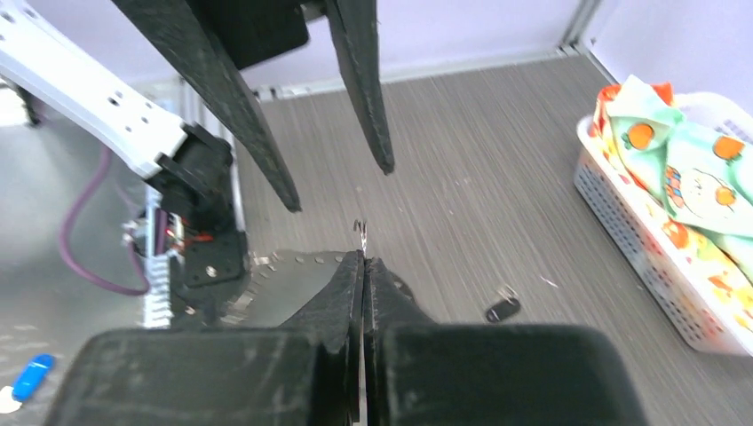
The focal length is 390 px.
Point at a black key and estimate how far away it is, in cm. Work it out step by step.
Position in the image: (505, 308)
Endpoints: (485, 318), (519, 302)
Size in pixels = √((519 - 485)² + (318 - 302)²) = 38 px
True size ≈ 5.0 cm
Depth = focal length × true size / size in pixels = 390 × 5.0 / 38 = 51.3 cm
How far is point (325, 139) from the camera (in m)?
0.618
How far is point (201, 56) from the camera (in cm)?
13.0
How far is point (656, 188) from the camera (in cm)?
50.5
